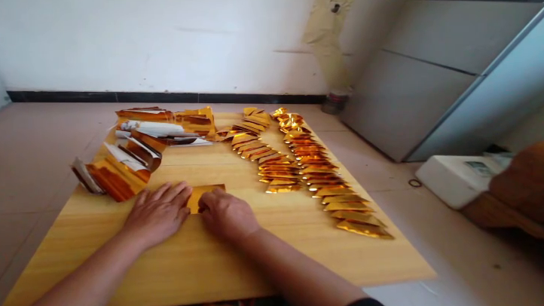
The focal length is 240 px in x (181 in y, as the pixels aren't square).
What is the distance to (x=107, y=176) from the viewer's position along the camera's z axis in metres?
0.45

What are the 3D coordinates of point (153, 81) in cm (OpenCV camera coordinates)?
(-84.6, -66.2, 149.3)

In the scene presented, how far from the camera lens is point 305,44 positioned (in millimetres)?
1566

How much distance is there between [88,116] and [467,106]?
2191mm

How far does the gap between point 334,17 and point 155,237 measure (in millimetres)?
1782

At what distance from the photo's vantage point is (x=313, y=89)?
1950mm

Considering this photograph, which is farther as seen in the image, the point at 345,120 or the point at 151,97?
the point at 345,120

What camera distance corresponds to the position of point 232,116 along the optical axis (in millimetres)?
752

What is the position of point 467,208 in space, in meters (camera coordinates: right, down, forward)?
(0.860, 0.296, 1.361)

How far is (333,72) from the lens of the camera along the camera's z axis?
178.2 centimetres

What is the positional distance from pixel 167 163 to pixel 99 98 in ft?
4.81

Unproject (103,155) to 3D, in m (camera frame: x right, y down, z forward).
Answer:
(-0.374, 0.013, 0.495)

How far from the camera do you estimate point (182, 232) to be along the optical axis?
0.44 m

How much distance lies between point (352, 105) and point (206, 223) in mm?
1662

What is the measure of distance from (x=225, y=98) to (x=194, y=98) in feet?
0.83

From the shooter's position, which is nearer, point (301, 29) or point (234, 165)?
point (234, 165)

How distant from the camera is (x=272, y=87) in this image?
5.992 ft

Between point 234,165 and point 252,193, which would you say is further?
point 234,165

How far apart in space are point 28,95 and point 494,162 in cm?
284.4

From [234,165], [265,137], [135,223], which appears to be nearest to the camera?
[135,223]

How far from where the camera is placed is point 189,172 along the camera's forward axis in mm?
545

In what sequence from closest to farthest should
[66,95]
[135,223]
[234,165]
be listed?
1. [135,223]
2. [234,165]
3. [66,95]

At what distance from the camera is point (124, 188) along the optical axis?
42.6cm
